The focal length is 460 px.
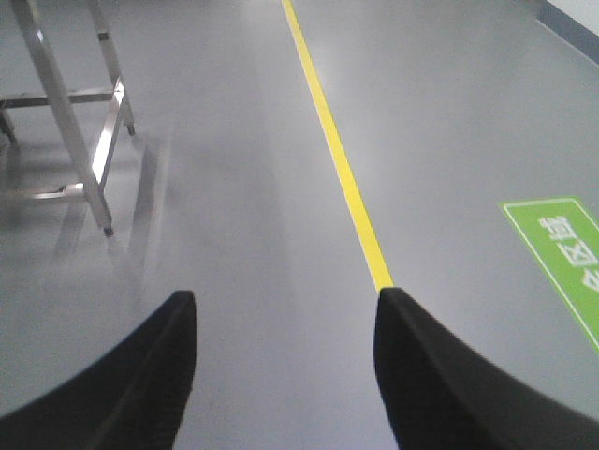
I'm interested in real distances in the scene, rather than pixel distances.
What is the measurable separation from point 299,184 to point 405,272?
50.2 centimetres

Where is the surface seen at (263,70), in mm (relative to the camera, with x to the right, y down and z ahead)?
(-122, -655, 2275)

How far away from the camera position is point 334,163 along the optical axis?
173.6 cm

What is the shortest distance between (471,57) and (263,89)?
1084 millimetres

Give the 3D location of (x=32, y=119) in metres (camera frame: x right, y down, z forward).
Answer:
(-1.078, -0.356, 1.963)

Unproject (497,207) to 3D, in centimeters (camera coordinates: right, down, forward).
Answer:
(70.1, 1.2, 155.8)

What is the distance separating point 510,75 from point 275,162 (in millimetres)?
1288

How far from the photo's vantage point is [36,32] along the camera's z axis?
102.8cm

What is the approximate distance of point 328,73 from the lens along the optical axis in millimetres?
2248

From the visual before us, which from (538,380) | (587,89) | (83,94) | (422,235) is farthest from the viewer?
(587,89)

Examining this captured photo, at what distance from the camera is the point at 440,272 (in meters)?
1.36

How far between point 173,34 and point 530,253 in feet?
6.91

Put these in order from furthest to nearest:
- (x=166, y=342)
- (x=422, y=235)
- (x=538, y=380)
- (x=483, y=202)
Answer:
(x=483, y=202), (x=422, y=235), (x=538, y=380), (x=166, y=342)

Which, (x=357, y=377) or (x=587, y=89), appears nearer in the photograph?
(x=357, y=377)

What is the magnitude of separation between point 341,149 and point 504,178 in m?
0.59

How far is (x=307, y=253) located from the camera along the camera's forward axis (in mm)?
1418

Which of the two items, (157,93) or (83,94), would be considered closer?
(83,94)

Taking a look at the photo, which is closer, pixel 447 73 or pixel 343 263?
pixel 343 263

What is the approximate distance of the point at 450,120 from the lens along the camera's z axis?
1.94 m

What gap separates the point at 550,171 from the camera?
1.69 m

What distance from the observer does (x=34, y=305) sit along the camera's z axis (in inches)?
50.80

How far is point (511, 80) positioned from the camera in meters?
2.18

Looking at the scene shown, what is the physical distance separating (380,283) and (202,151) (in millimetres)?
878
